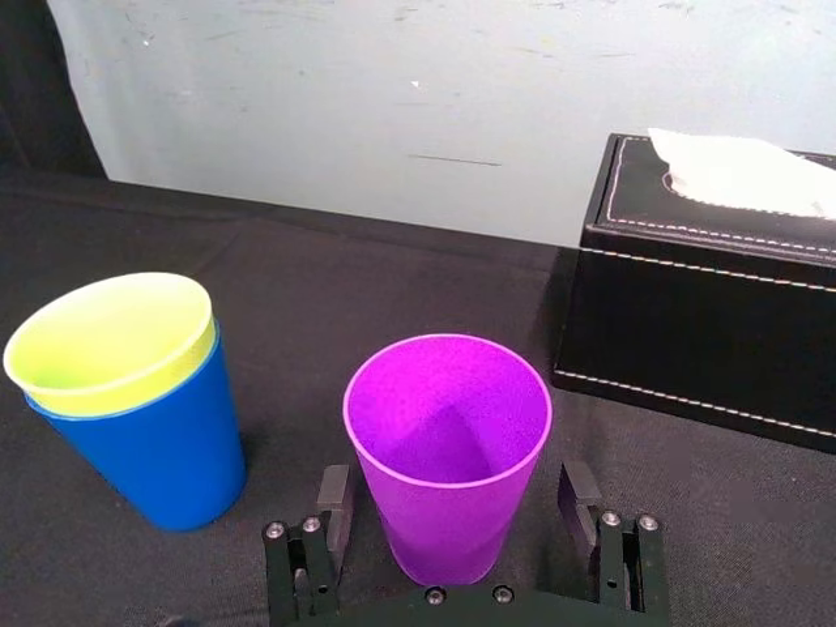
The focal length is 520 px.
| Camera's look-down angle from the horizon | 37 degrees |
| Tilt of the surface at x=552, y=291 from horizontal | 0 degrees |
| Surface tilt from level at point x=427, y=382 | 85 degrees |
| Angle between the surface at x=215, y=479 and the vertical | 7 degrees |
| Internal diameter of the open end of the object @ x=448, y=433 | 6.0 cm |
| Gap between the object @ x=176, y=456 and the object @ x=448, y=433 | 5.0 cm |
